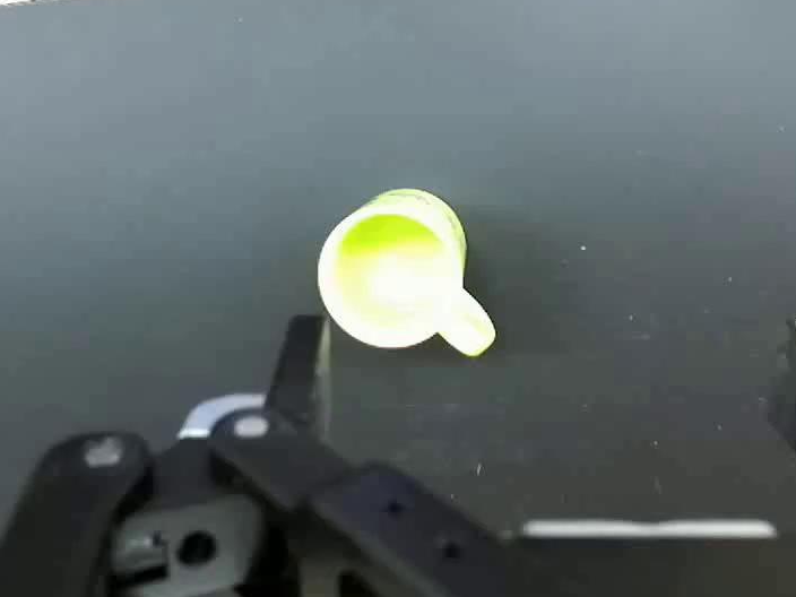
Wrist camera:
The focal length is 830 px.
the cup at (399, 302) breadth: 87 millimetres.
